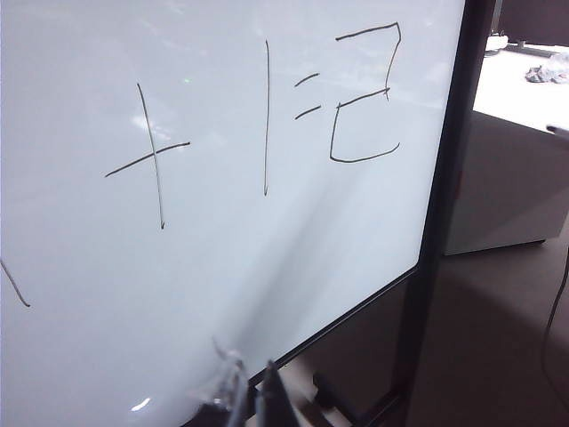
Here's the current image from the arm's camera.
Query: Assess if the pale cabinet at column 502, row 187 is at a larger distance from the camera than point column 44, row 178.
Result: yes
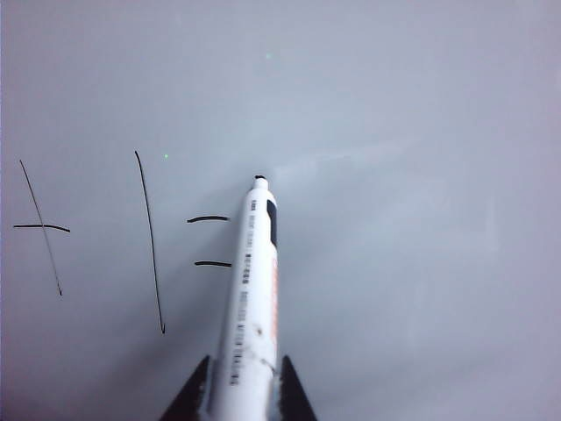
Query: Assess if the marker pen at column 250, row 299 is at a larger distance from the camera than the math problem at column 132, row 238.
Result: no
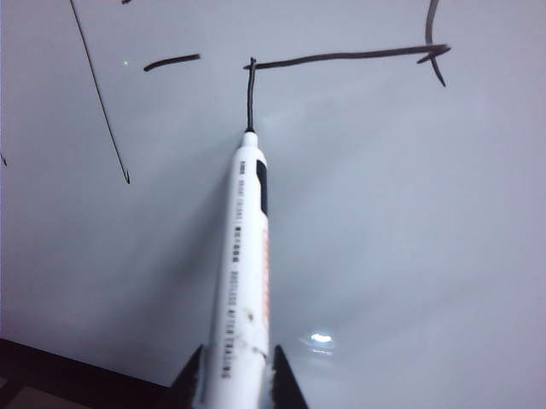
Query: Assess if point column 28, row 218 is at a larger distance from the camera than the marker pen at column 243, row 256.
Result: yes
